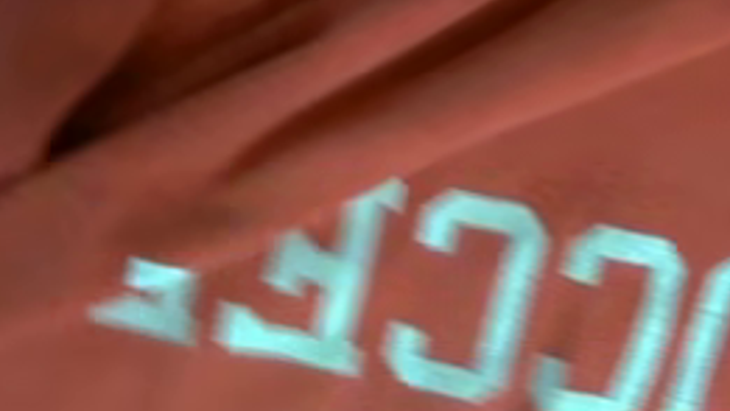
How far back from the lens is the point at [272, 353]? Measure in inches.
I'd estimate 9.2 inches.
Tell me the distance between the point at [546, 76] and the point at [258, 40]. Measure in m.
It's about 0.070 metres.
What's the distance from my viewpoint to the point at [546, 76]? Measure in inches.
Looks like 8.7 inches.
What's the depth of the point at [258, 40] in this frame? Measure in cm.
Approximately 22.8 centimetres.
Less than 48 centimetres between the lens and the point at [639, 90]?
yep
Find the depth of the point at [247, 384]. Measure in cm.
Depth: 23.5 centimetres.
